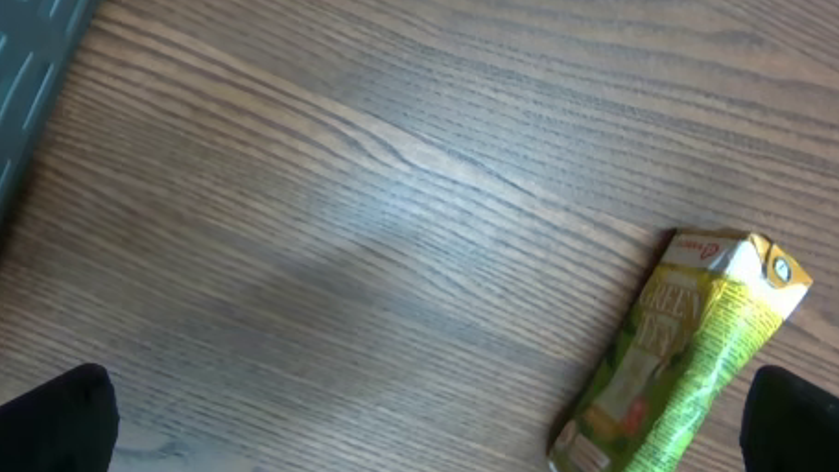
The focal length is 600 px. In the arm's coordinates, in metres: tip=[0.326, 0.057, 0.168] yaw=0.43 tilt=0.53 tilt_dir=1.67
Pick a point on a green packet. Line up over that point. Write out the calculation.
Green packet: pixel (725, 288)
Spot straight below the gripper: (344, 279)
Offset right in the picture ≈ 0.150 m
Offset up in the picture ≈ 0.001 m
Picture right, in the arm's axes = (cos(yaw), sin(yaw)) = (cos(0.43), sin(0.43)) = (0.909, 0.417)
Picture up, in the arm's axes = (-sin(yaw), cos(yaw)) = (-0.417, 0.909)
Move = offset right × picture right + offset up × picture up = 0.150 × (0.909, 0.417) + 0.001 × (-0.417, 0.909) = (0.136, 0.063) m
New position = tip + move = (0.326, 0.057) + (0.136, 0.063) = (0.462, 0.120) m
Length of the move = √(0.136² + 0.063²) = 0.150 m
Already lined up (within 0.02 m)? 0.150 ≥ 0.02, so no
